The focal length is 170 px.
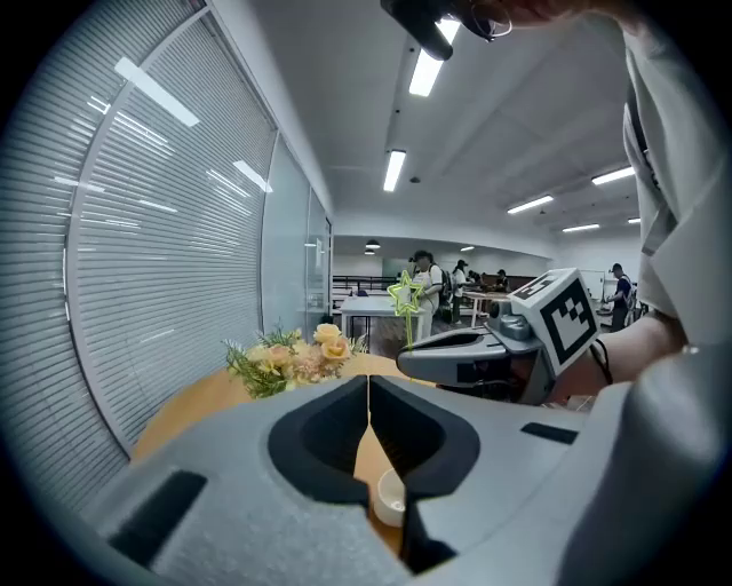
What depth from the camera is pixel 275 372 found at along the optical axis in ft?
0.732

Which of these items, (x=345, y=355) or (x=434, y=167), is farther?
(x=434, y=167)

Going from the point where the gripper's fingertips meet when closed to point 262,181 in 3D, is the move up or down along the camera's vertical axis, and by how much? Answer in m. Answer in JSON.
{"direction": "up", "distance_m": 0.870}

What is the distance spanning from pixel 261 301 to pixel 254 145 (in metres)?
1.118

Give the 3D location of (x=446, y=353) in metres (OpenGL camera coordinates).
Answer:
(0.074, -0.055, -0.145)

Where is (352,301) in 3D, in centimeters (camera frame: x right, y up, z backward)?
(-18.4, -12.9, -239.9)

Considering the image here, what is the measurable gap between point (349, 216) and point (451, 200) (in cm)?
273.1

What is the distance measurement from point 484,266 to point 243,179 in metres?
6.471

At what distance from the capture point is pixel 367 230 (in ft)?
13.820

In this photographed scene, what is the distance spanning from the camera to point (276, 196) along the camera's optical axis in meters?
1.274

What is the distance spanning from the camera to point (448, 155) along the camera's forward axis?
2.669m

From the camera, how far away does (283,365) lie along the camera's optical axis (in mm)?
239

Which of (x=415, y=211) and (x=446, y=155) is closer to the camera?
(x=446, y=155)

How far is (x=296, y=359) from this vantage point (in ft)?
0.819

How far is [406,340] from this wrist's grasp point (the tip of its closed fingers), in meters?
2.999

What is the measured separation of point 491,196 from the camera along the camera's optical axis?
3758 mm

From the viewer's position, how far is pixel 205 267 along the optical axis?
649 millimetres

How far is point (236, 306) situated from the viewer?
0.910 metres

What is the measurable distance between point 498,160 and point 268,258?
433.0cm

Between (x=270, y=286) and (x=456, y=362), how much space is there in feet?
4.875

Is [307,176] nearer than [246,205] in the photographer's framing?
No

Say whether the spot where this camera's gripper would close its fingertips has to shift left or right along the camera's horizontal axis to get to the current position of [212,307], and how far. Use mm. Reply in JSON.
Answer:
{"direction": "left", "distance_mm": 791}

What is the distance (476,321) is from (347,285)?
368.8 centimetres

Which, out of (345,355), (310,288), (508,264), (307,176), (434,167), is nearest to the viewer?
(345,355)

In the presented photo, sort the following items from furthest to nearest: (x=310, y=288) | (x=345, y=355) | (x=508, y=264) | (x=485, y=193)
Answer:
(x=508, y=264), (x=485, y=193), (x=310, y=288), (x=345, y=355)

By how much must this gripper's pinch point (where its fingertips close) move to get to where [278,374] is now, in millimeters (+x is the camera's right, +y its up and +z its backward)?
(-137, -69, -115)

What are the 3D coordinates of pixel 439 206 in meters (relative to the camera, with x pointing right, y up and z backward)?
(1.929, 2.250, -4.052)
